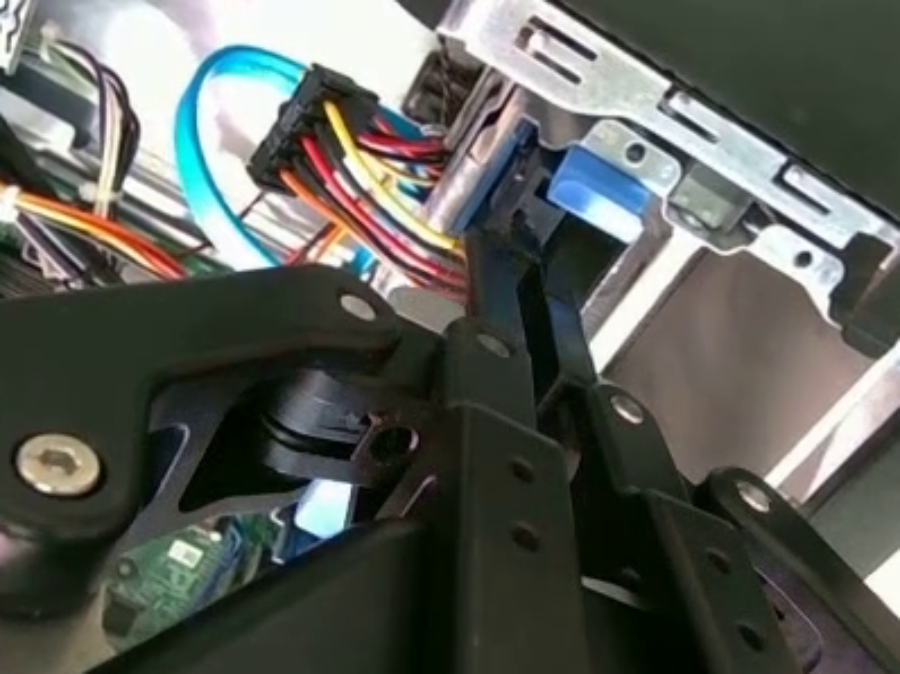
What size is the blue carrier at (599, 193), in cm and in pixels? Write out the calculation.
Actual span ≈ 1.7 cm
Edges: (556, 169), (643, 217)
Span in the image = √((643 - 556)² + (217 - 169)²) = 99 px
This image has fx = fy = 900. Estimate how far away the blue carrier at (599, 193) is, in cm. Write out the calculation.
Distance from the camera = focal length · actual span / span in the image = 900 · 1.7 / 99 = 15.5 cm
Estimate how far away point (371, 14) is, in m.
0.291
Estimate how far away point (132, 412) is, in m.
0.080
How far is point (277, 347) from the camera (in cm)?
9.8
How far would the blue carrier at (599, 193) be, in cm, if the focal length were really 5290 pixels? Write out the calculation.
Distance from the camera = focal length · actual span / span in the image = 5290 · 1.7 / 99 = 90.8 cm
